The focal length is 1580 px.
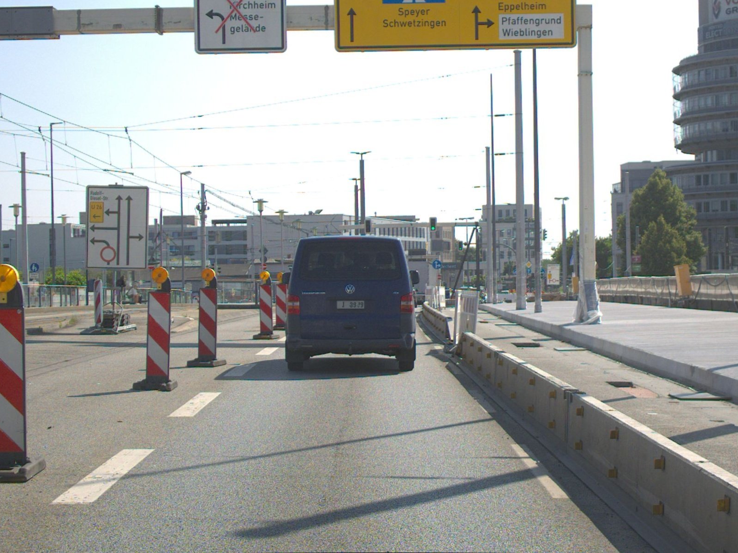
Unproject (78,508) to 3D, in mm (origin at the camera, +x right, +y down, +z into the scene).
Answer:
(-1795, 1425, 9786)

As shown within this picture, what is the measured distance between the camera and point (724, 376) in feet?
65.0

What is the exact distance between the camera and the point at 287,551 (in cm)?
827

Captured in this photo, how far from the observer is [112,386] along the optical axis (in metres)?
19.7

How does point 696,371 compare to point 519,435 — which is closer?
point 519,435

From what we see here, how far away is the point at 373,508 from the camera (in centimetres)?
974

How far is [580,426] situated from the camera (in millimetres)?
12138

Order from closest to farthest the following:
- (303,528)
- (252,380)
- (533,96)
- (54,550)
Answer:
(54,550) < (303,528) < (252,380) < (533,96)

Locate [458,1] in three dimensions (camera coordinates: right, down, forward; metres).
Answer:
(2.15, -6.58, 37.93)

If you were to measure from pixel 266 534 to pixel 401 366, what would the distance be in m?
12.9

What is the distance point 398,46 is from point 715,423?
944 inches

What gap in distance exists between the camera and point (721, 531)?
7.25 m

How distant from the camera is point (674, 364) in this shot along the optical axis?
917 inches

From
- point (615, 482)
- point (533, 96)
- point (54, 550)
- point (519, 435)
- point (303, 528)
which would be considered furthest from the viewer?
point (533, 96)

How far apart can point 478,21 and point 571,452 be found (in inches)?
1043

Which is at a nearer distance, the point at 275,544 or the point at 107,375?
the point at 275,544

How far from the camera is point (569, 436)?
41.7 feet

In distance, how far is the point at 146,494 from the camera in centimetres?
1047

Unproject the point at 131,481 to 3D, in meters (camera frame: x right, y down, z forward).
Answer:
(-1.65, 1.42, 11.01)

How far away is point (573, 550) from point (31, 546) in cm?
288

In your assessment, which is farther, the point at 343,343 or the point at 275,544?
the point at 343,343

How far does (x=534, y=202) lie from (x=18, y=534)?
51.0 meters

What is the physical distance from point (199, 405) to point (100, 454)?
4.36 meters
